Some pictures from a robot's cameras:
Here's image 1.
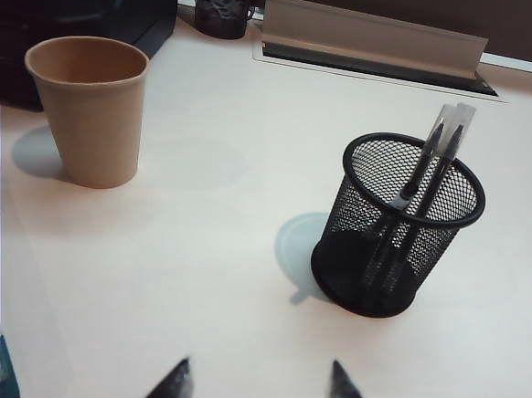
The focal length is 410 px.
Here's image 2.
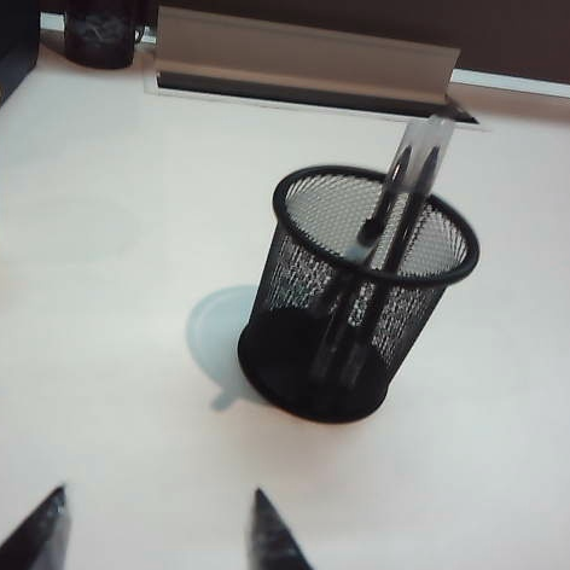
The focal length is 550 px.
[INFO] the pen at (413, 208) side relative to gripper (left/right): Right.
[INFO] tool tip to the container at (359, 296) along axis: 12.7 cm.
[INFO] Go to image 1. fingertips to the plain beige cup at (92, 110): 12.9 cm to the left; 0.4 cm up; 20.5 cm forward.
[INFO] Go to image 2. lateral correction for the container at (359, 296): 6.7 cm to the right.
